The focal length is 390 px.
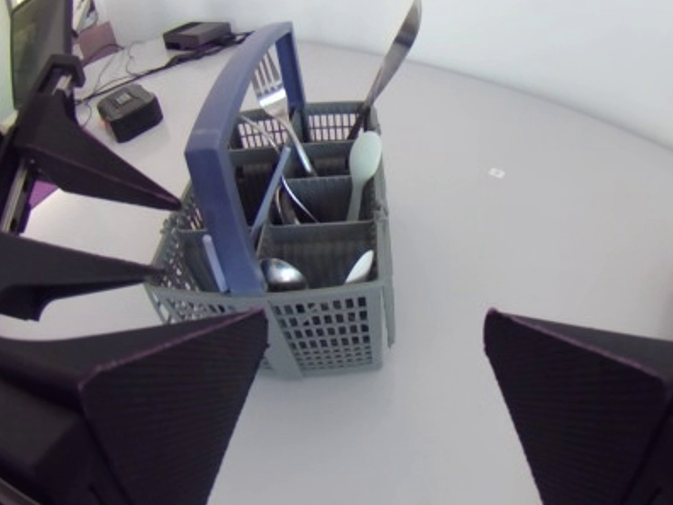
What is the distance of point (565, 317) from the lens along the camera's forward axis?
0.297 meters

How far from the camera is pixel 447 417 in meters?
0.260

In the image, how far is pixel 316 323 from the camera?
0.236 meters

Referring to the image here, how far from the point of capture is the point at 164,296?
0.730ft

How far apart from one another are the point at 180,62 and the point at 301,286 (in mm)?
950

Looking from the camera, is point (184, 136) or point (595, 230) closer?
point (595, 230)

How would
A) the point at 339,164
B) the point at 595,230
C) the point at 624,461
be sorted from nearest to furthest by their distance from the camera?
1. the point at 624,461
2. the point at 339,164
3. the point at 595,230

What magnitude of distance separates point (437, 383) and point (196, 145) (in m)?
0.237

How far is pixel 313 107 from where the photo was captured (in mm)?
355

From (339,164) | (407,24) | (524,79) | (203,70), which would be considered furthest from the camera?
(203,70)

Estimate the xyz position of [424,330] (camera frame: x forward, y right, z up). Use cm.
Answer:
(31.3, 7.2, -6.6)

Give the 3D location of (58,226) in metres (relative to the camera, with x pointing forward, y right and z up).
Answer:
(0.473, -0.422, 0.027)

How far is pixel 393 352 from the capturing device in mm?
302

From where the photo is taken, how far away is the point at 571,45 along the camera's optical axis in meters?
0.480

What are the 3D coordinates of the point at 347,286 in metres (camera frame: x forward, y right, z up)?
(0.211, 0.006, -0.019)

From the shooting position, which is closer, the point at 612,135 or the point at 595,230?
the point at 595,230

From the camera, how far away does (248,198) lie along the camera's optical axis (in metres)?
0.349

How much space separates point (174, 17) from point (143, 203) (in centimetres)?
147.9

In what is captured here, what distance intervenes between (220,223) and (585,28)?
622 mm

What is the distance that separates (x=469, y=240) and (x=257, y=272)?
247mm

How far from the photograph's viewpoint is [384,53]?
2.458 ft

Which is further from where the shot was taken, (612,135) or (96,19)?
(96,19)

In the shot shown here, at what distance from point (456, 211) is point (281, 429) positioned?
28.2 centimetres
